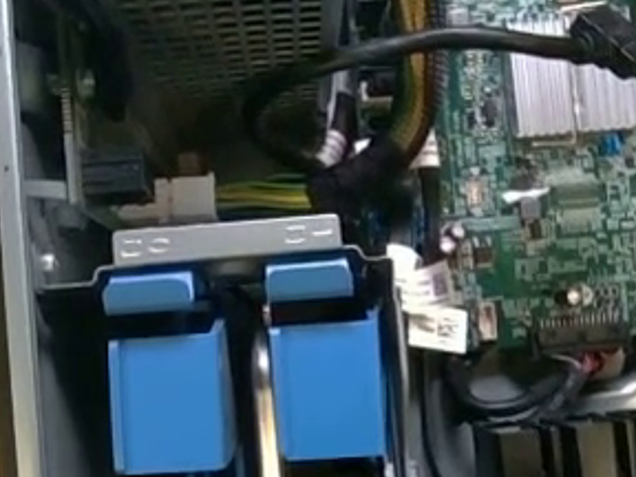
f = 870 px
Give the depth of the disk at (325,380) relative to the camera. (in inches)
6.6 inches
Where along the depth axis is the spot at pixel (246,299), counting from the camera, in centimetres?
17.8 centimetres
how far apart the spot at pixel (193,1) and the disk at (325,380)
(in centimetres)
8.6 centimetres
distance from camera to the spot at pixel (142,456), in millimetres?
163 millimetres
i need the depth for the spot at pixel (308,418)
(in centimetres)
16.6 centimetres
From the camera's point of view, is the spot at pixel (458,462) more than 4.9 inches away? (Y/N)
Y
